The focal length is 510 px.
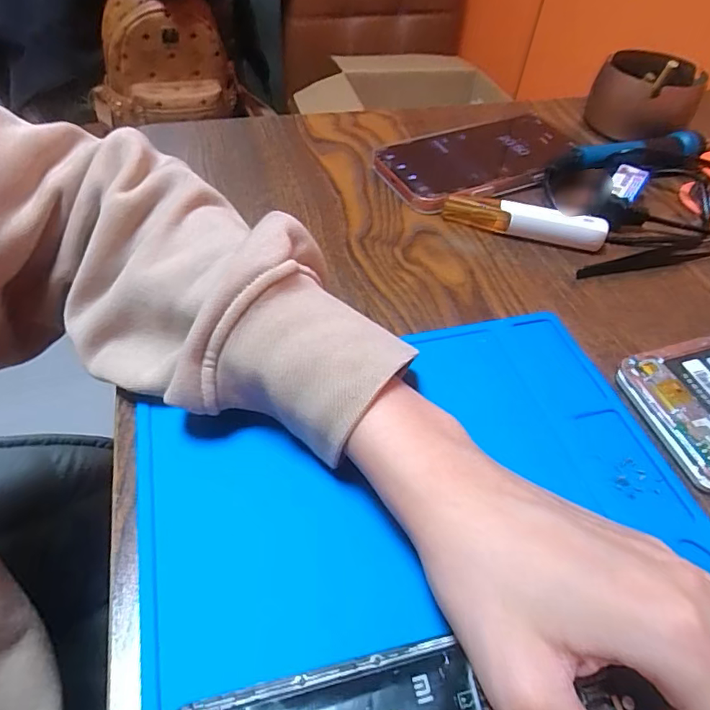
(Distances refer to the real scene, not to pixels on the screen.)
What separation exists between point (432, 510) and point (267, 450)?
8.4 cm

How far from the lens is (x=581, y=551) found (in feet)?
0.514

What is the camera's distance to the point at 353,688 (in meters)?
0.167

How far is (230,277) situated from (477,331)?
0.146m

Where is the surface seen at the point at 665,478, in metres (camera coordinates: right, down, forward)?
(0.140, 0.056, 0.231)

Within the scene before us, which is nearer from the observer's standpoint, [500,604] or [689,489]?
[500,604]

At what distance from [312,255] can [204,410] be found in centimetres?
8.6

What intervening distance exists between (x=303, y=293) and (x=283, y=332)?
0.023 meters

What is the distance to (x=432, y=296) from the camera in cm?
30.5

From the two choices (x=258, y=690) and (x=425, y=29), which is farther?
(x=425, y=29)

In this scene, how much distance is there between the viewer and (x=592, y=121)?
464 mm

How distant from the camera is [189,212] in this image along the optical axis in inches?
9.55

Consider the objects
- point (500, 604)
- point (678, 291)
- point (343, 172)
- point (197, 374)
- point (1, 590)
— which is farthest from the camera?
point (343, 172)

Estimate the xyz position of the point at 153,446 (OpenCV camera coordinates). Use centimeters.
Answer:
(-9.0, 4.1, 22.8)

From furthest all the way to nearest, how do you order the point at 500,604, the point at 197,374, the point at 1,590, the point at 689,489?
the point at 1,590
the point at 689,489
the point at 197,374
the point at 500,604

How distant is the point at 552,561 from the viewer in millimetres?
156

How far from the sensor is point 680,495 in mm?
225

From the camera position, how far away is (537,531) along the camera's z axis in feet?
0.542

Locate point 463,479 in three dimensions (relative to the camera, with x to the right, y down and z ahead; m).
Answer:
(0.038, 0.044, 0.181)

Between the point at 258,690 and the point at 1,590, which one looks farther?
the point at 1,590

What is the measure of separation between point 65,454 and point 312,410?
0.343 metres

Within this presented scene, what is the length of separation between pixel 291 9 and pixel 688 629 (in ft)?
4.023

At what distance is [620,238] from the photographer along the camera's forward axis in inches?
13.90
